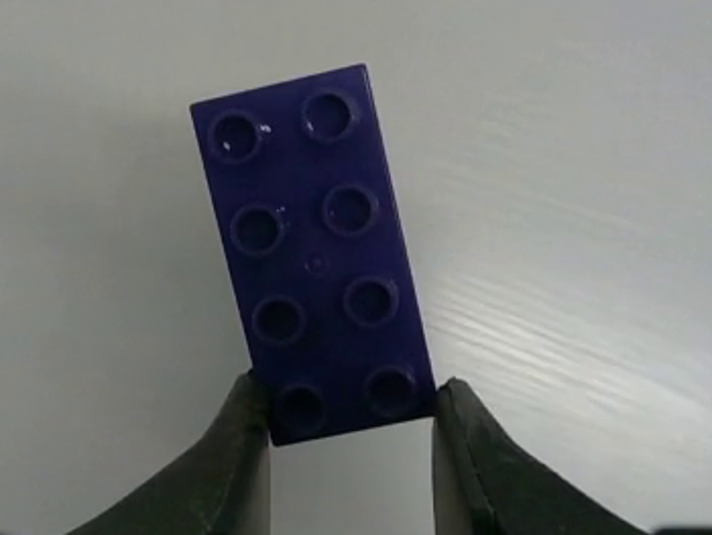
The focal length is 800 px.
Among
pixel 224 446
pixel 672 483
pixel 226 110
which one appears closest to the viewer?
pixel 224 446

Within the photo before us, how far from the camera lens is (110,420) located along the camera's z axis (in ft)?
0.780

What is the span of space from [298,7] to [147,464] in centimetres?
14.4

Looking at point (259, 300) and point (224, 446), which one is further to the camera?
point (259, 300)

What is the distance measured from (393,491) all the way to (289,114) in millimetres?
70

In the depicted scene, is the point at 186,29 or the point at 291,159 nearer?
the point at 291,159

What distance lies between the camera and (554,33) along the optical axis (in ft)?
0.789

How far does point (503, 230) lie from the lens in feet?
0.782

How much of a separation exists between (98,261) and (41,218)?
22mm

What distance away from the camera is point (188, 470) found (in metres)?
0.098

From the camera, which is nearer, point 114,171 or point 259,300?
point 259,300

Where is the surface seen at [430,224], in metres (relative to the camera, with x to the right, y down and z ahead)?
(0.022, -0.013, 0.239)

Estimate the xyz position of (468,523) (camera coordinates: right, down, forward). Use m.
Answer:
(0.012, 0.026, 0.081)

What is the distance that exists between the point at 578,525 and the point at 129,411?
0.607 feet

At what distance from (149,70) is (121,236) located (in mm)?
51

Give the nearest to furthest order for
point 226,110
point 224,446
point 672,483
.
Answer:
point 224,446 → point 226,110 → point 672,483

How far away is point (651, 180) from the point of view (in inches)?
9.39

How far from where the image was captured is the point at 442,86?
0.789 ft

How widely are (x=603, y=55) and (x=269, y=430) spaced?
16.3cm

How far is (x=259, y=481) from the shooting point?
0.313 ft

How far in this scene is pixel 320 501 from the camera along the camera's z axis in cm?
8.9

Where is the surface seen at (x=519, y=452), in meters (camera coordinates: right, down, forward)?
(0.021, 0.024, 0.102)

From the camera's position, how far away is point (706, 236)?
23.7cm
